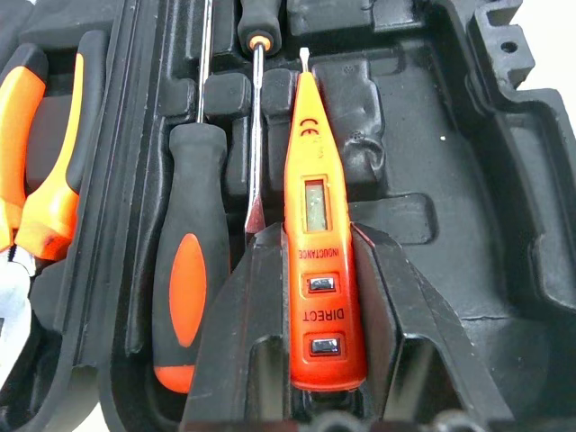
Does a 3 cm opening suffice to grasp the orange-and-black-handled screwdriver seen at (327, 333) across its width? Write 1 for yes and 0 for no. -> 1
